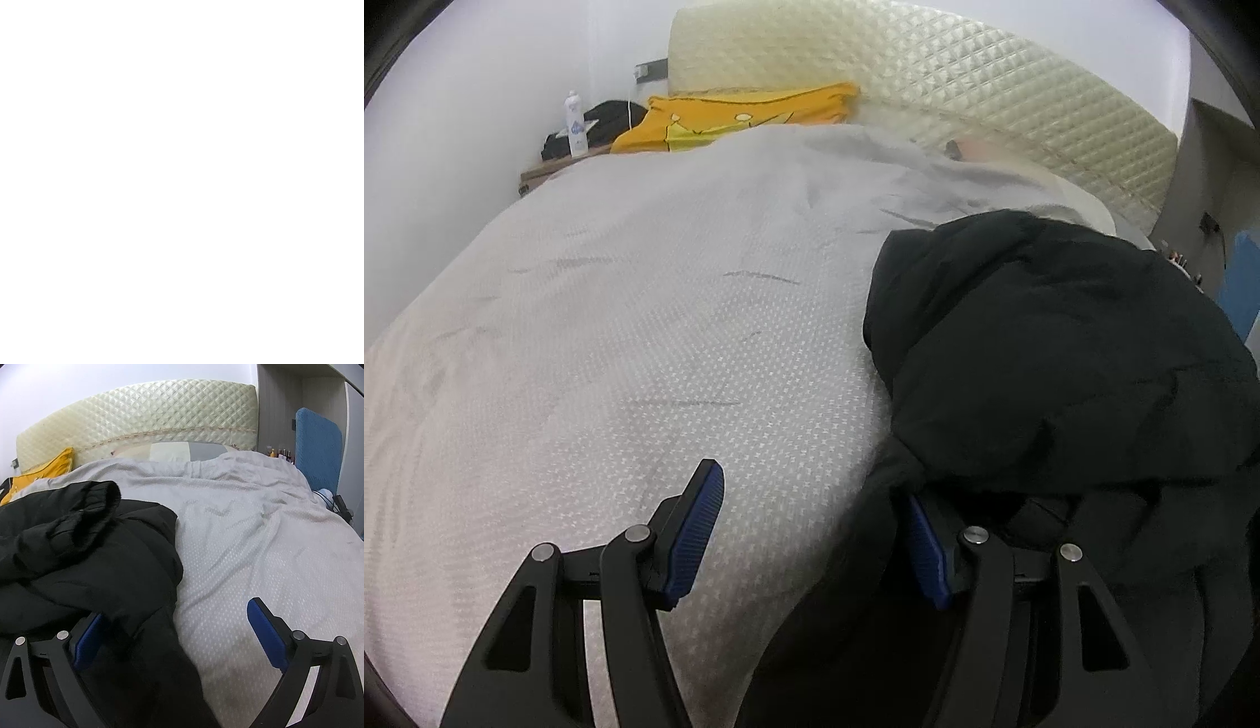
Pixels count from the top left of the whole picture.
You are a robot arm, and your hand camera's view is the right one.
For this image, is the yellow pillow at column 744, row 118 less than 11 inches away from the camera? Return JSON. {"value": false}
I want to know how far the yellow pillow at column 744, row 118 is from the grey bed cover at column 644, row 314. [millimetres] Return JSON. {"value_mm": 716}
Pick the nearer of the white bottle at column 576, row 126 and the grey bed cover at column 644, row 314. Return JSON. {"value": "grey bed cover"}
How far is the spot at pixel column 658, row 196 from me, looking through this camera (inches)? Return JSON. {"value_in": 13.9}
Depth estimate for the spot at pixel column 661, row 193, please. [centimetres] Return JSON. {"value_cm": 36.0}
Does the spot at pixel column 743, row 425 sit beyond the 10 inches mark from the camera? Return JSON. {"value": false}
